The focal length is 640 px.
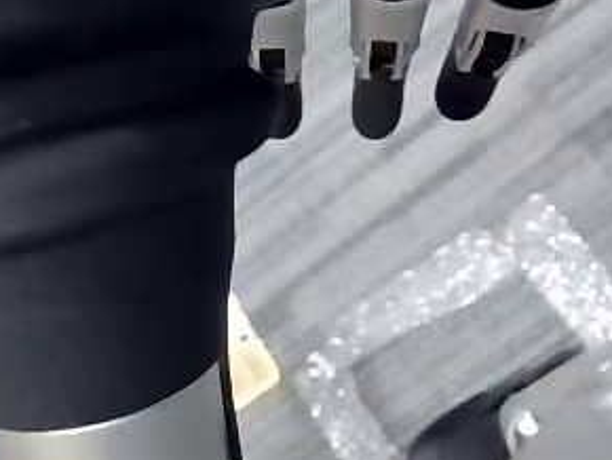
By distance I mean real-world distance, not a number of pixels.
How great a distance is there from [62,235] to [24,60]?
0.044 ft

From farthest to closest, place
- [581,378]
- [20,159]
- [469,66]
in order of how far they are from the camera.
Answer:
1. [581,378]
2. [469,66]
3. [20,159]

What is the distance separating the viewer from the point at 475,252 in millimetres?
606

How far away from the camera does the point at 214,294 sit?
6.2 centimetres

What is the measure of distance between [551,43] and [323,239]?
28.3 centimetres

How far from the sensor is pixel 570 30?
0.63 m

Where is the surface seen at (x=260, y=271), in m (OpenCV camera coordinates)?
(-0.048, 0.042, 0.652)

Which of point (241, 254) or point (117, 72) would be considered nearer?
point (117, 72)

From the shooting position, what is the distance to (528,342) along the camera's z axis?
1.902 feet

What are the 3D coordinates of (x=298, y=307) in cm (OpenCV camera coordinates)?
(-0.8, 7.7, 63.5)

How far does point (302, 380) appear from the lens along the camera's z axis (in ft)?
2.03

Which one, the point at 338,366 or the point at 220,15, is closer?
the point at 220,15

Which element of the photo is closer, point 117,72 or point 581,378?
point 117,72

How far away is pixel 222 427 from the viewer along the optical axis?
6.9 cm

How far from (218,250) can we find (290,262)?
1.926 ft

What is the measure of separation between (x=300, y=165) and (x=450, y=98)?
496mm

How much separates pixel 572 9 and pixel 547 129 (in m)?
0.12

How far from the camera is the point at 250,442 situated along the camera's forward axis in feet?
2.05

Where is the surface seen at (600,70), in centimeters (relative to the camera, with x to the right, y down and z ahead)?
(26.9, -14.5, 61.7)

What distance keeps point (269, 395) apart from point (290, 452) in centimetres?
5.9

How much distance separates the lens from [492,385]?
1.893ft

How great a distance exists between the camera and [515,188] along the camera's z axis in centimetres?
60.8

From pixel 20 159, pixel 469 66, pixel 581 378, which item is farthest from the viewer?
pixel 581 378
